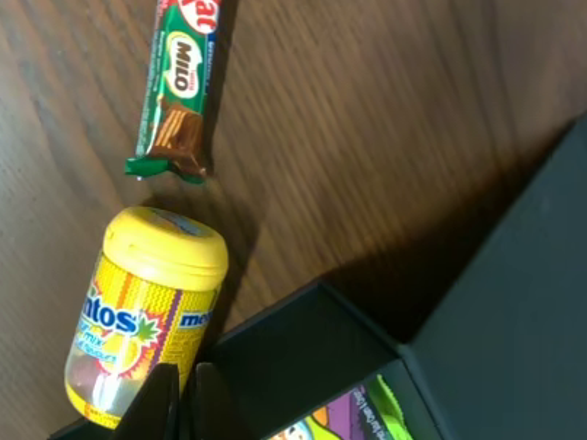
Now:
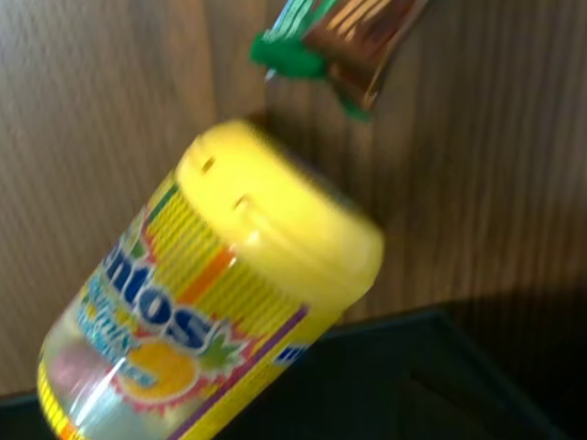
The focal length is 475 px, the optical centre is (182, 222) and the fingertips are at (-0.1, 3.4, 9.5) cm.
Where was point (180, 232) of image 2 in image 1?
[107, 274]
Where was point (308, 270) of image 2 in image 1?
[174, 271]
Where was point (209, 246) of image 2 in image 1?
[120, 275]
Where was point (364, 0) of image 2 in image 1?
[168, 128]
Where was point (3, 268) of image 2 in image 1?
[34, 338]
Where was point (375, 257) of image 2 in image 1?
[221, 254]
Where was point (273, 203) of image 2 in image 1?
[144, 243]
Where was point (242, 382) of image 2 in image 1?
[167, 343]
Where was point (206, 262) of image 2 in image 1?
[122, 284]
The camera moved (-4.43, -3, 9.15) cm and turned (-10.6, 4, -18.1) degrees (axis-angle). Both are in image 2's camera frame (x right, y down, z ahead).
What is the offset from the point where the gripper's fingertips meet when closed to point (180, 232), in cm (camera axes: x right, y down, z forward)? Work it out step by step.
In image 1: (107, 274)
Lens distortion: small
With the camera's turn undone = (107, 274) rotated by (10.6, -4, 18.1) degrees = (74, 156)
Shift in x = 74 − 180 = -106 px
Pixels from centre = 74 − 182 = -108 px
Depth = (focal length × move right − pixels from centre × move ahead) ÷ shift = (475 × (-4.43) − (-108) × 9.15) ÷ (-106) = (-2104.25 − (-988.2)) ÷ (-106) = -1116.05 ÷ (-106) = 10.5 cm
Right of the camera = (x − centre x) × depth ÷ focal length = (180 − 182) × 10.5 ÷ 475 = 0.0 cm
Down from the camera = (y − centre y) × depth ÷ focal length = (232 − 222) × 10.5 ÷ 475 = 0.2 cm
From the fingertips = (right, down, depth) − fingertips = (0.0, 0.2, 10.5) − (-0.1, 3.4, 9.5) = (0.1, -3.2, 1.0) cm
Is that point where the fingertips would close? no
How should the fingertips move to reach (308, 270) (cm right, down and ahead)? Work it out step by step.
In image 1: (174, 271)
Lens distortion: small
With the camera's turn undone = (174, 271) rotated by (10.6, -4, 18.1) degrees = (140, 174)
Shift in x = 140 − 308 = -168 px
Pixels from centre = 140 − 182 = -42 px
Depth = (focal length × move right − pixels from centre × move ahead) ÷ shift = (475 × (-4.43) − (-42) × 9.15) ÷ (-168) = (-2104.25 − (-384.3)) ÷ (-168) = -1719.95 ÷ (-168) = 10.2 cm
Right of the camera = (x − centre x) × depth ÷ focal length = (308 − 182) × 10.2 ÷ 475 = 2.7 cm
Down from the camera = (y − centre y) × depth ÷ focal length = (270 − 222) × 10.2 ÷ 475 = 1.0 cm
From the fingertips = (right, down, depth) − fingertips = (2.7, 1.0, 10.2) − (-0.1, 3.4, 9.5) = (2.8, -2.4, 0.7) cm
Is that point where the fingertips would close? no
